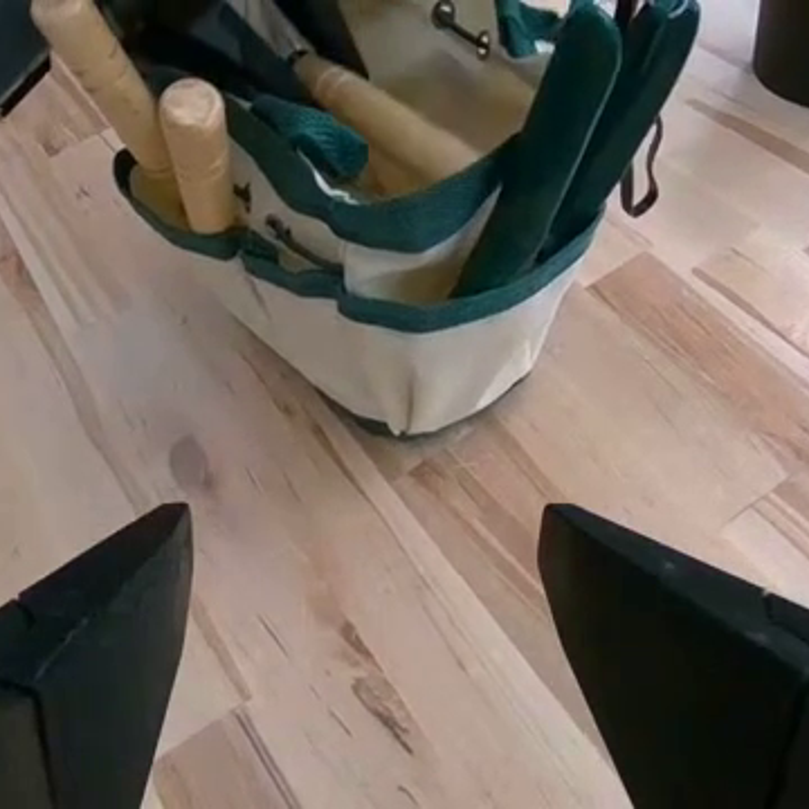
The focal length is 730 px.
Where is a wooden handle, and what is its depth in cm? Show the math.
Pixel: (194, 111)
Opposite edges: (174, 159), (227, 153)
Apparent size = √((227 - 174)² + (159 - 153)²) = 53 px
Physical size ≈ 1.5 cm
Distance from the camera = focal length × physical size / apparent size = 730 × 1.5 / 53 = 20.7 cm
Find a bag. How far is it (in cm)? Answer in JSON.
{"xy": [398, 291], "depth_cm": 22.2}
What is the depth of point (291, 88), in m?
0.26
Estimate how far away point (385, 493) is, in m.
0.30
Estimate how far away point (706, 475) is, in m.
0.29
